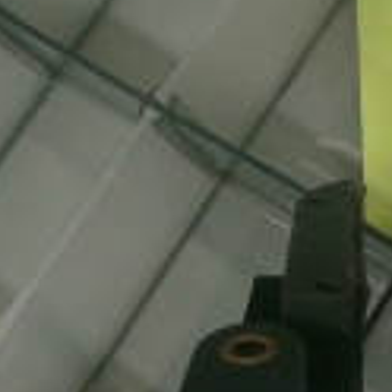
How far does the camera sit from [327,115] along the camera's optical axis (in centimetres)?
15.0

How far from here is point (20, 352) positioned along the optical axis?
0.124 metres

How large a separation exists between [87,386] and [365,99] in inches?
3.30

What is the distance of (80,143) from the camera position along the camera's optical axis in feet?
0.548

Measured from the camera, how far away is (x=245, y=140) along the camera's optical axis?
15.5cm

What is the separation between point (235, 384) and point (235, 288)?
81mm

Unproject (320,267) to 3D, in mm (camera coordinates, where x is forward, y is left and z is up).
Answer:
(79, -15, -8)

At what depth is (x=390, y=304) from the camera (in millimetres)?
95

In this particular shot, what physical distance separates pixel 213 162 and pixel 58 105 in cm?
4.6

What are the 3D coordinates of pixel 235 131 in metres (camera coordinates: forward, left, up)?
(0.147, -0.009, 0.014)

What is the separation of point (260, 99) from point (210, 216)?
1.08 inches

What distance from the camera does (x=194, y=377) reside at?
0.223 ft

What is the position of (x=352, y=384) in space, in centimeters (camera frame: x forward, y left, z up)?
(7.5, -1.7, -2.1)

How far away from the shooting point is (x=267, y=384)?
65 millimetres

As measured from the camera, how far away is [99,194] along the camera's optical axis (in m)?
0.116

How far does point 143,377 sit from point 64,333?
0.078 feet

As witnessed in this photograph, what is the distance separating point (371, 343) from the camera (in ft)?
0.336

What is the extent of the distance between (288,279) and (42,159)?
10.3 cm
